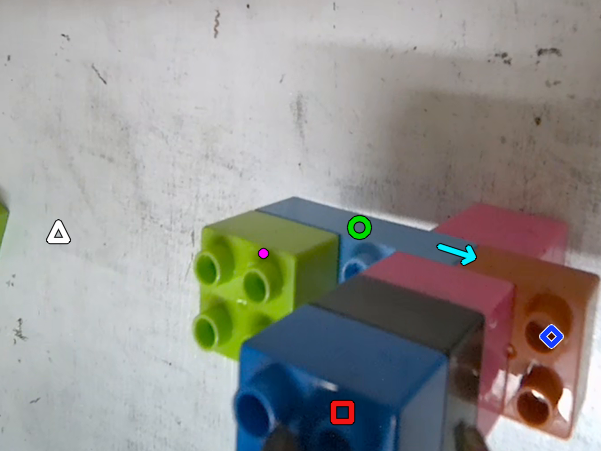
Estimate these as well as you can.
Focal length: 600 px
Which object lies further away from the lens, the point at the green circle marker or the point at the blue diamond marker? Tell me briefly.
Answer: Farther: the point at the green circle marker
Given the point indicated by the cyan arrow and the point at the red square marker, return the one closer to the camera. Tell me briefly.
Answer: That's the point at the red square marker.
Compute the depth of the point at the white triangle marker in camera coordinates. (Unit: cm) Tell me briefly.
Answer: Depth: 31.8 centimetres.
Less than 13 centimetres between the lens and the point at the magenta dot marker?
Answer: no
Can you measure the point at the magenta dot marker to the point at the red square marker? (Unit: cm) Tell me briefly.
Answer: Straight line: 7.8 centimetres.
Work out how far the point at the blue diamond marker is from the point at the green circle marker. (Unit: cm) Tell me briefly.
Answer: They're about 6.5 centimetres apart.
